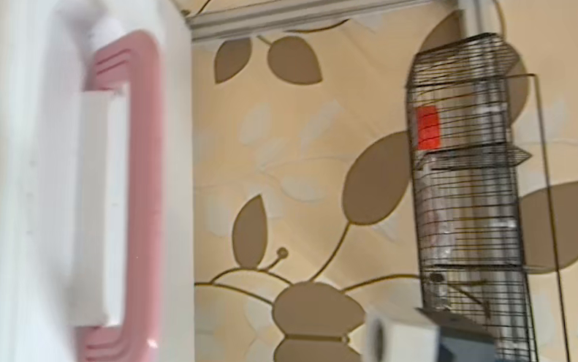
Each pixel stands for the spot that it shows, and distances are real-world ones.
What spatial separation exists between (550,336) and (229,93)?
53.0cm

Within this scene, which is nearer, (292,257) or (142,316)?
(142,316)

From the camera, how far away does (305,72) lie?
0.816m

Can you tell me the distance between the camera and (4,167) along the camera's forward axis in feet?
0.413

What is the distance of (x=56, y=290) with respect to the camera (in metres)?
0.166

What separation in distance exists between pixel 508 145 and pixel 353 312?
0.285 metres

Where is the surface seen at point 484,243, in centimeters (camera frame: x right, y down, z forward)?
(22.5, 7.2, 69.4)

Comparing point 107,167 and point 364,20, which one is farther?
point 364,20

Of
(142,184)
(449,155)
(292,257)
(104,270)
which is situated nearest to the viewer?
(142,184)

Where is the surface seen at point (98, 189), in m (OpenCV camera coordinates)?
(-0.076, 0.003, 0.184)

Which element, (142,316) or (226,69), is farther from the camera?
(226,69)

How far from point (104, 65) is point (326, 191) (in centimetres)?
61.6

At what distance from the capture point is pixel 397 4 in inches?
31.82

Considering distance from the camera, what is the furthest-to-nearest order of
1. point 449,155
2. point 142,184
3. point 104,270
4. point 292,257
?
point 292,257 > point 449,155 > point 104,270 > point 142,184

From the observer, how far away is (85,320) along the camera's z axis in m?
0.174

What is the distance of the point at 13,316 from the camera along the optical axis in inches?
4.96

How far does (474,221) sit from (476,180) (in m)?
0.049

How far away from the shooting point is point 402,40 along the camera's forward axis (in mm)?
805

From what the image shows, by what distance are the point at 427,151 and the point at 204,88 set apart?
0.364 meters

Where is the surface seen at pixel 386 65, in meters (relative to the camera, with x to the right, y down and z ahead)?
(0.133, -0.163, 0.803)

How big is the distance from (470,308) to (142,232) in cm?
60.4

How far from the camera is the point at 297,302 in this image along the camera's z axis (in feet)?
2.525

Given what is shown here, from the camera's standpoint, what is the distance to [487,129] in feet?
2.354
